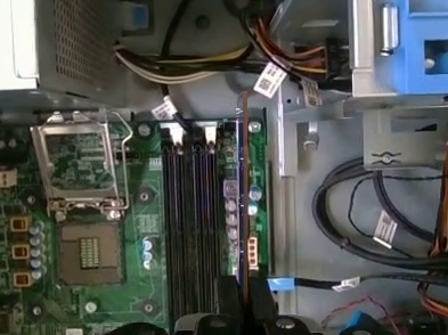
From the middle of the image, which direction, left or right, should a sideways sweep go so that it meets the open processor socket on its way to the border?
left

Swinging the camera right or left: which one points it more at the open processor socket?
left

